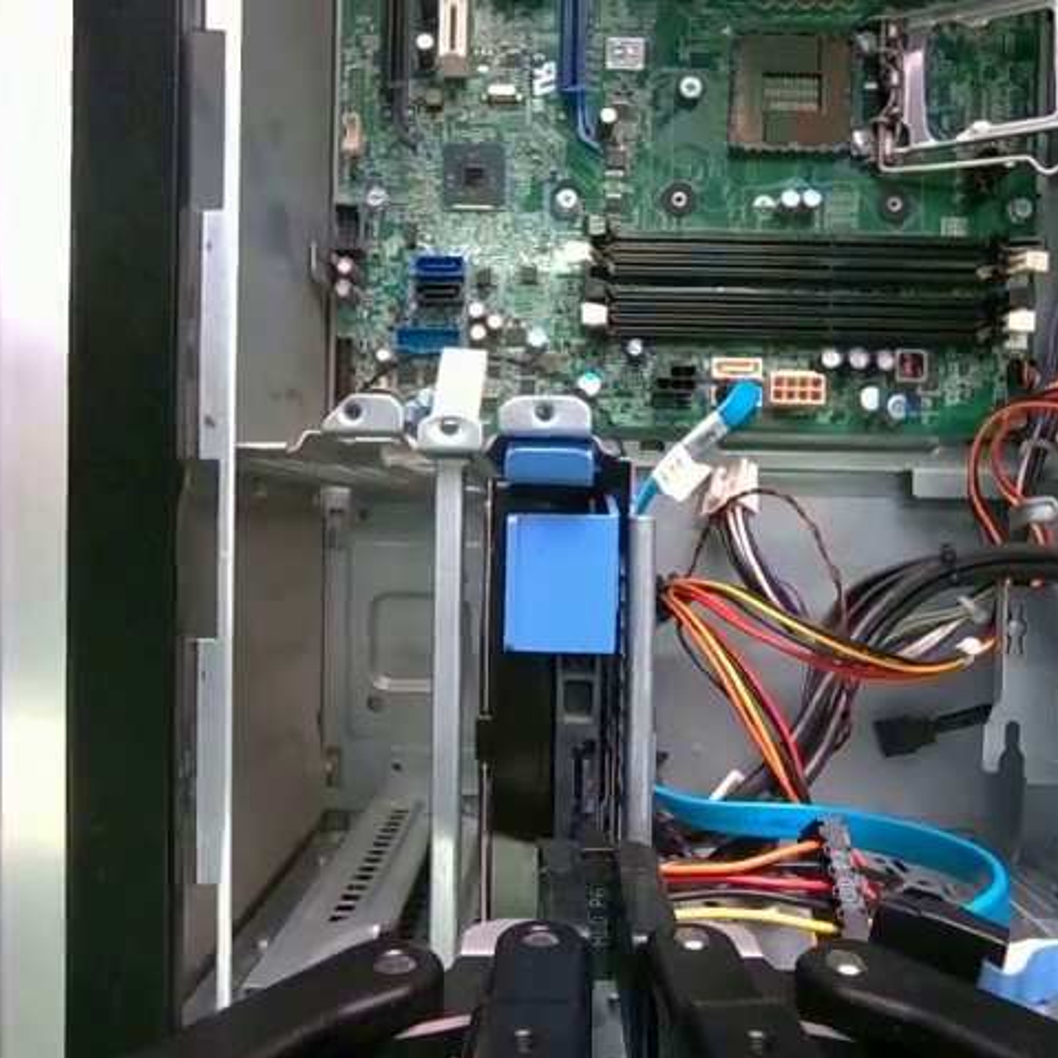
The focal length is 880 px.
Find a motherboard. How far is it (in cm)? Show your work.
Pixel: (626, 197)
Edges: (336, 219), (1034, 219)
Size in pixels = 1034 - 336 = 698 px
Real size ~ 24.2 cm
Depth = focal length * real size / size in pixels = 880 * 24.2 / 698 = 30.5 cm
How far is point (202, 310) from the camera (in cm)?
15.4
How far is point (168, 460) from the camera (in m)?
0.149
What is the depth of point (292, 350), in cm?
26.8
